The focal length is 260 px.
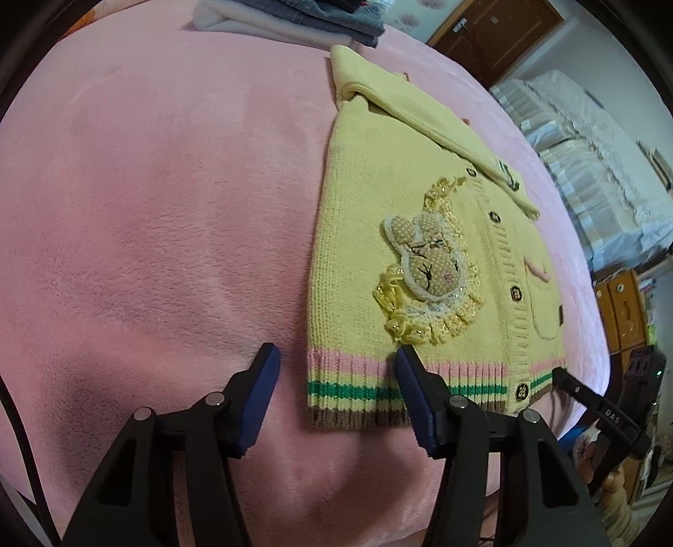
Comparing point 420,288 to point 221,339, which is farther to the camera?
point 420,288

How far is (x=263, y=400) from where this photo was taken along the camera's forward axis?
8.2 centimetres

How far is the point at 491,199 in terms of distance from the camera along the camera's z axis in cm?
22.4

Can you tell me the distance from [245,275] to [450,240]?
0.133 meters

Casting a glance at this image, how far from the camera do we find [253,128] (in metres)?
0.137

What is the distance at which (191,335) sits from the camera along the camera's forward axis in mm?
87

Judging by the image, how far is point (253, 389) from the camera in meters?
0.076

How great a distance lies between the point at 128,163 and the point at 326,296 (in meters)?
0.130

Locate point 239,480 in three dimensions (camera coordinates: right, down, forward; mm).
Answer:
(-36, 74, 73)

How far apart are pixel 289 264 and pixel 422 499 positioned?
14.3 centimetres

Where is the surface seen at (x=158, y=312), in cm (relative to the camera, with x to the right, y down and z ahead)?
(-6.9, 1.0, 8.4)

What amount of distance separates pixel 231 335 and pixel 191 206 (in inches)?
2.48

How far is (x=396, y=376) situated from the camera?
10.5 cm

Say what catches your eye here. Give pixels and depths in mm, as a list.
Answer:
- striped hem [358,391]: 102 mm

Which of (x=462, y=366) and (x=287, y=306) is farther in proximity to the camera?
(x=462, y=366)

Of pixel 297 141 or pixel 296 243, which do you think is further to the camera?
pixel 297 141

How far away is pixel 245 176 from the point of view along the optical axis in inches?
4.81

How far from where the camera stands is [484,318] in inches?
5.94
